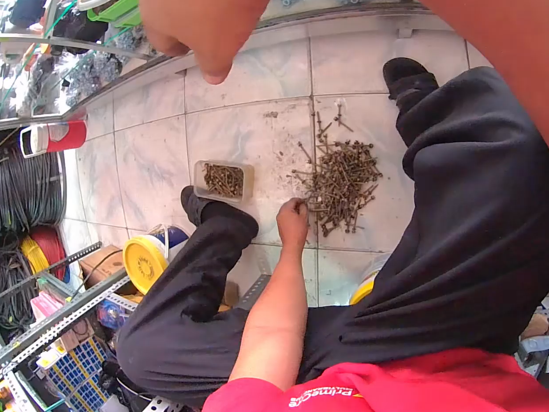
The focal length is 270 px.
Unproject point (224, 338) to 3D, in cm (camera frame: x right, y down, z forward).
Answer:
(-8.2, 20.3, 37.9)

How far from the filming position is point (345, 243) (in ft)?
2.269

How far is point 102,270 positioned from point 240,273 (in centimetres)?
56.3

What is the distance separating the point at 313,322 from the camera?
0.449m

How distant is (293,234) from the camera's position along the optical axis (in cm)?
59.4

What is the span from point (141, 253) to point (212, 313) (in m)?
0.438

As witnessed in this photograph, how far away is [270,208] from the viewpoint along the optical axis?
0.747 m

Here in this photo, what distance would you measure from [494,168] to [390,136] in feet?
1.627

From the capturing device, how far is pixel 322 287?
75.2 cm

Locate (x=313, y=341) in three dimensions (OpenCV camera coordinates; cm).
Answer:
(6.0, 21.9, 39.4)

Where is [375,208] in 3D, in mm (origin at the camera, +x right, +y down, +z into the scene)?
(251, 6, 642)

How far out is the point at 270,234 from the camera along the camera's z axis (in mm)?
776

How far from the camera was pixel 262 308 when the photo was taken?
0.397m

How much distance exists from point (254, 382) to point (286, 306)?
0.156 meters

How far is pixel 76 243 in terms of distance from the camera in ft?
4.237

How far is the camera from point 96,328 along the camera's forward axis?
0.678m

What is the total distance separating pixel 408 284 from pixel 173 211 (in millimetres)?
814

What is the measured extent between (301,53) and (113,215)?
3.295 ft
